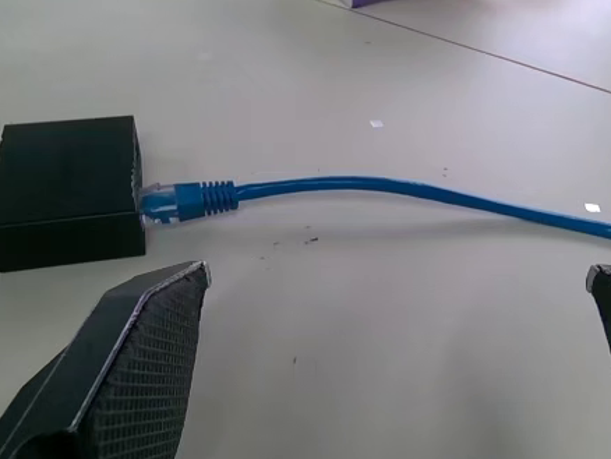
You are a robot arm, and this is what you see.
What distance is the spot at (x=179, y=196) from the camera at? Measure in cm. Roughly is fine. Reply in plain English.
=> The z-distance from the camera to the spot at (x=179, y=196) is 17 cm.
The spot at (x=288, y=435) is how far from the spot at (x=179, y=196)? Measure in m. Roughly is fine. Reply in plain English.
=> Between the spot at (x=179, y=196) and the spot at (x=288, y=435), the distance is 0.08 m.
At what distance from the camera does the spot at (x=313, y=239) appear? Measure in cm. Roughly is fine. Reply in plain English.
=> The z-distance from the camera to the spot at (x=313, y=239) is 17 cm.
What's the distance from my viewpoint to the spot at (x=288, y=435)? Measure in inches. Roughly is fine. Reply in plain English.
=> The spot at (x=288, y=435) appears at a camera distance of 5 in.
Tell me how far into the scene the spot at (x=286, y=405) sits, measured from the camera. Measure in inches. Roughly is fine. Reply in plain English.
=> The distance between the lens and the spot at (x=286, y=405) is 5 in.
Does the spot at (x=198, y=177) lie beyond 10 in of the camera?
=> no
